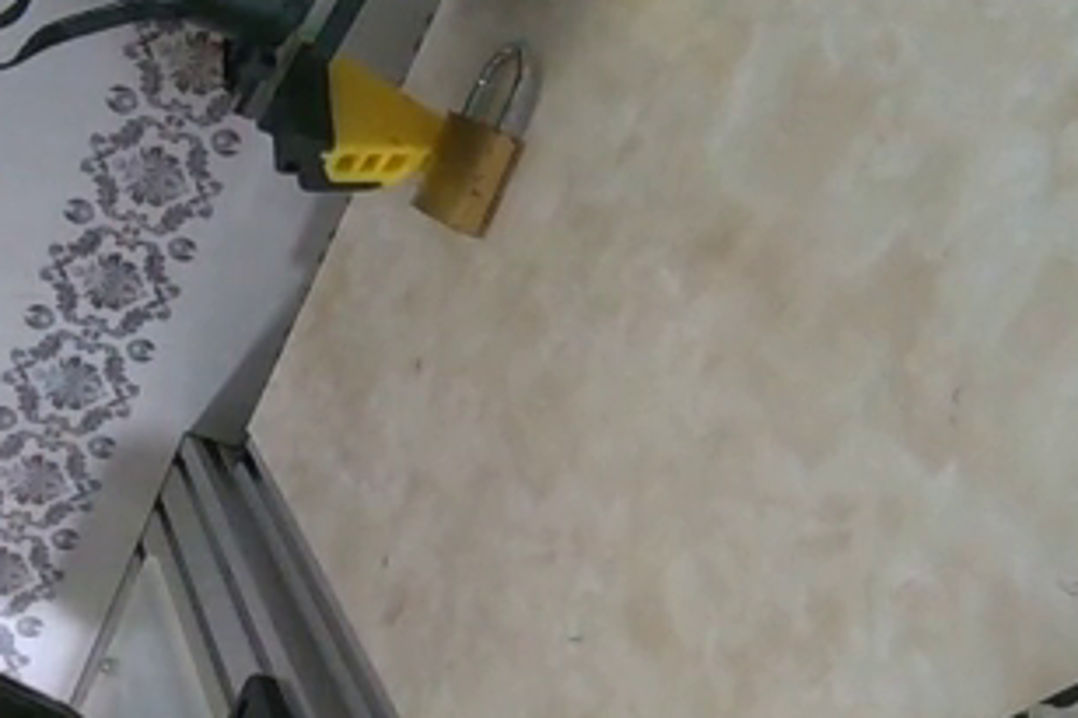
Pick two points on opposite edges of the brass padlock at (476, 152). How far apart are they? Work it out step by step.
Real size: about 7.4 cm
Edge pixels: (445, 222), (524, 46)
Size in the image = sqrt((524 - 445)^2 + (222 - 46)^2) = 193 px
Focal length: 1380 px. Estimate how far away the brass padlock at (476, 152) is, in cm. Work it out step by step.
Distance = focal length * real size / size in the image = 1380 * 7.4 / 193 = 52.9 cm
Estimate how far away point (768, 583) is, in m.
0.347
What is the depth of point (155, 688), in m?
0.705
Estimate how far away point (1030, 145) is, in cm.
30.9
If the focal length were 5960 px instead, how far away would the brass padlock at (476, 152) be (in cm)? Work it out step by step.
Distance = focal length * real size / size in the image = 5960 * 7.4 / 193 = 228.5 cm
